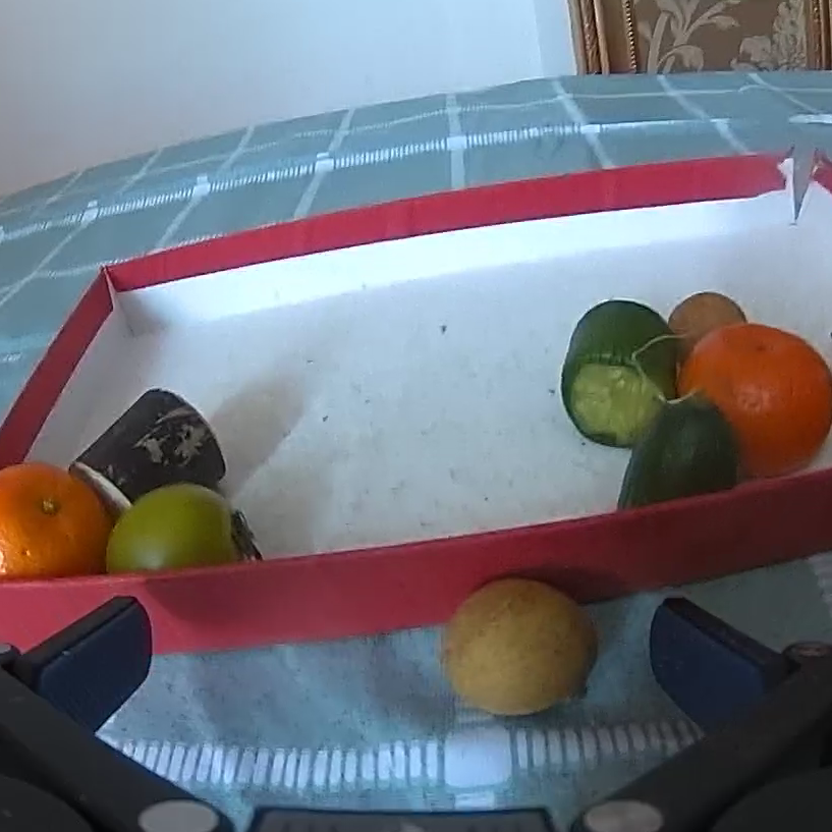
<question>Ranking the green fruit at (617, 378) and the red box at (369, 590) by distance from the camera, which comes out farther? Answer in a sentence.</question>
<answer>From the camera's viewpoint, the farther of the green fruit at (617, 378) and the red box at (369, 590) is the green fruit.</answer>
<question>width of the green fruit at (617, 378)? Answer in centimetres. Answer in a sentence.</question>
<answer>From the image, the width of the green fruit at (617, 378) is estimated at 3.1 centimetres.</answer>
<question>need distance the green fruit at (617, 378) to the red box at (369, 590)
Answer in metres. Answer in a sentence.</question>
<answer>The real-world distance between the green fruit at (617, 378) and the red box at (369, 590) is approximately 0.089 metres.</answer>
